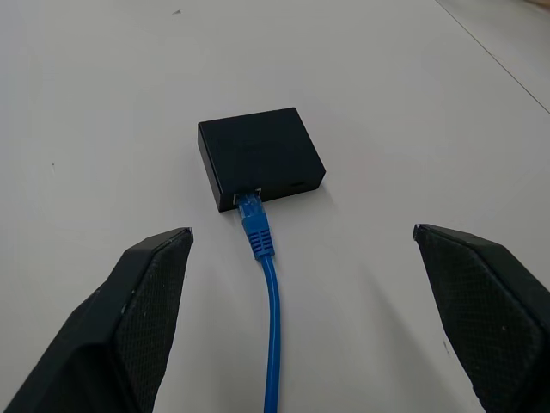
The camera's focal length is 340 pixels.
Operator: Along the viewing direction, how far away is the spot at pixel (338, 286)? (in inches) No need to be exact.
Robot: approximately 6 inches
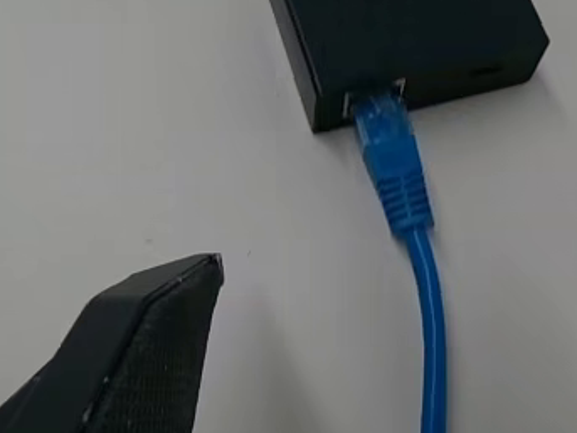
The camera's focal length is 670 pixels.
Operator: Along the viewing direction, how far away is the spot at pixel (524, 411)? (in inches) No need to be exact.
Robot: approximately 5 inches
